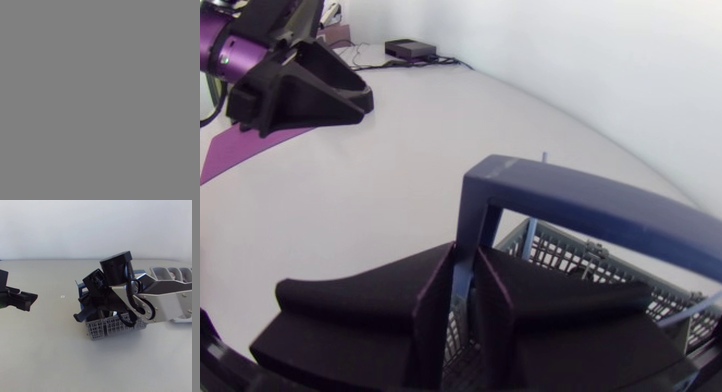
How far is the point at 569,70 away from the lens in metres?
0.55

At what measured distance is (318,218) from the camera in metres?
0.30

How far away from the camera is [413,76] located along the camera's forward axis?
2.304ft

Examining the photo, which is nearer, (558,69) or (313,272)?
(313,272)

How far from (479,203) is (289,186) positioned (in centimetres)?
38.1

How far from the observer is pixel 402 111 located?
0.53 m

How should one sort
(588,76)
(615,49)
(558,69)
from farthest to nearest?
1. (558,69)
2. (588,76)
3. (615,49)

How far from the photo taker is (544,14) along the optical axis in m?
0.51

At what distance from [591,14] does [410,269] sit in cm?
65.9

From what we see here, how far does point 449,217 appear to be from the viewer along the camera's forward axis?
0.33 meters

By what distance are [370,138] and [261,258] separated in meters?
0.29

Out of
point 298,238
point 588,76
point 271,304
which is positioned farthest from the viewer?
point 588,76

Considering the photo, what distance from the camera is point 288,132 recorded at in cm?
44.2

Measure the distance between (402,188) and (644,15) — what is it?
619mm

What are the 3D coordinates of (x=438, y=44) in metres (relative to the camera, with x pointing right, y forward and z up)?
(-0.096, 0.878, 0.621)

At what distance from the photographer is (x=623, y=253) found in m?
0.29

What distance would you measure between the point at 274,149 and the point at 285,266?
0.29m

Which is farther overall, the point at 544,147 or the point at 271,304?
the point at 544,147

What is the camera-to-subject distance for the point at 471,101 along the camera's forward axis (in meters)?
0.59

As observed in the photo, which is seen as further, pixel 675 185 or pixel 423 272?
pixel 675 185

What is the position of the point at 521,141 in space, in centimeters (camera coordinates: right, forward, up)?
(12.1, 47.7, 10.9)

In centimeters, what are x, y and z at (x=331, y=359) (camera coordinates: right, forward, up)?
(-2.3, 3.3, -2.9)

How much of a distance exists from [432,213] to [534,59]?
55.6 cm
